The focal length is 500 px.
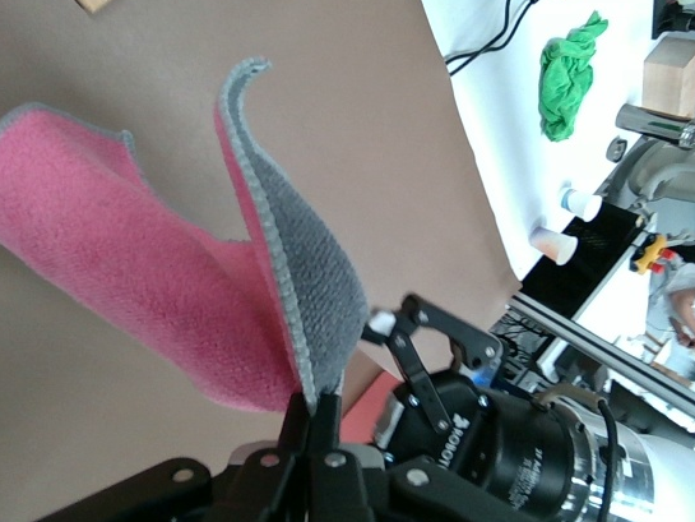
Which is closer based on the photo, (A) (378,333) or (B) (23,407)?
(A) (378,333)

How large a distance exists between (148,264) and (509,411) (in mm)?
248

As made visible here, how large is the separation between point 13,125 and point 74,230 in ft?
0.227

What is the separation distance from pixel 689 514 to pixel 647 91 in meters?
1.268

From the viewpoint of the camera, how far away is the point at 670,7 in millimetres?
1163

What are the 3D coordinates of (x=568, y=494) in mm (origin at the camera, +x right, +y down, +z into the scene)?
(134, 142, 301)

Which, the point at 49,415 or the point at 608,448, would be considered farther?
the point at 49,415

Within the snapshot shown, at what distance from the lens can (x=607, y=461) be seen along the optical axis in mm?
306

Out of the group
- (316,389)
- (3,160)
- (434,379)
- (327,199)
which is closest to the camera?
(316,389)

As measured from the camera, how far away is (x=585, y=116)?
3.776 ft

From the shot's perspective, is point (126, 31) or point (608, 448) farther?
point (126, 31)

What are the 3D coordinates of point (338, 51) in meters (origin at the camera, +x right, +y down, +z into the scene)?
(-0.011, -0.268, 0.628)

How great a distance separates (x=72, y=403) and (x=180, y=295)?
530 mm

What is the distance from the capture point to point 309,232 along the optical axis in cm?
15.5

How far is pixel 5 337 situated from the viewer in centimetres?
51.9

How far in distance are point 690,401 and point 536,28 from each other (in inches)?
29.86

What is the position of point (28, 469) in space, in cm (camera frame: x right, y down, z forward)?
(-39.4, 25.7, 60.8)

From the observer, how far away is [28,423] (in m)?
0.580

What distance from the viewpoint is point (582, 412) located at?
338 mm

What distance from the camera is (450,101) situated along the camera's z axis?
81.3 cm

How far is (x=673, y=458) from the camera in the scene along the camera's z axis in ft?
1.105

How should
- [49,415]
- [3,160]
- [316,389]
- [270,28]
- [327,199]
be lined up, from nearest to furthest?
[316,389], [3,160], [270,28], [49,415], [327,199]

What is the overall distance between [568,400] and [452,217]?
0.653m
